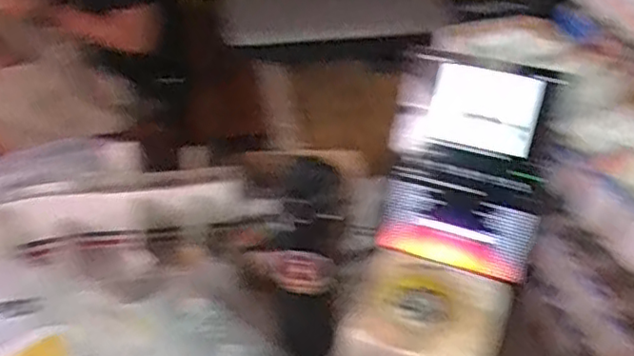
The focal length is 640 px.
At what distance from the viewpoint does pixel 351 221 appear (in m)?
0.999

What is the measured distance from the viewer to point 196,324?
2.370 feet

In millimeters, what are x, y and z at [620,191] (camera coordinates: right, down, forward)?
(314, 14, 664)

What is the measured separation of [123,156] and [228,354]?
41.8 cm

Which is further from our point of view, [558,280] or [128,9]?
[128,9]

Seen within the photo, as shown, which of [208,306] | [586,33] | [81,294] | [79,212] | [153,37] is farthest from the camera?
[153,37]

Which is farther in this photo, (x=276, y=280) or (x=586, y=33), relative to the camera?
(x=586, y=33)

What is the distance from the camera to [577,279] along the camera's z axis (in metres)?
0.682

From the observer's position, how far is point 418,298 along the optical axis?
27.10 inches

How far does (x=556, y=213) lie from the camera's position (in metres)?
0.698

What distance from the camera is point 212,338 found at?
72.7 centimetres

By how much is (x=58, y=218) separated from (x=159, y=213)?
12.7 centimetres

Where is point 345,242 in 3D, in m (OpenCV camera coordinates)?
(0.043, 0.099, 0.986)

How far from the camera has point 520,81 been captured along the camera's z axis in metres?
0.684

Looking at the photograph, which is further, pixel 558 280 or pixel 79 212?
pixel 79 212

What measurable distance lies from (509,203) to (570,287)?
11.0cm

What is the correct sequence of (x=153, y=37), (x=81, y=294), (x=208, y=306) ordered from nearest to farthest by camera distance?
1. (x=81, y=294)
2. (x=208, y=306)
3. (x=153, y=37)

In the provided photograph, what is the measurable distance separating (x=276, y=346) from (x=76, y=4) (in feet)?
5.050

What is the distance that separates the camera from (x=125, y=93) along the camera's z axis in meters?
1.714

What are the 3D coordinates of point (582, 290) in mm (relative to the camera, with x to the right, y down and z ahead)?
(280, 119, 676)

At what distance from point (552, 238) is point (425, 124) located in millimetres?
187

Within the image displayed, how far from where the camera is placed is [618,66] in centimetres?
82.9

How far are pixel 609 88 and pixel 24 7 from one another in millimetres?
1462
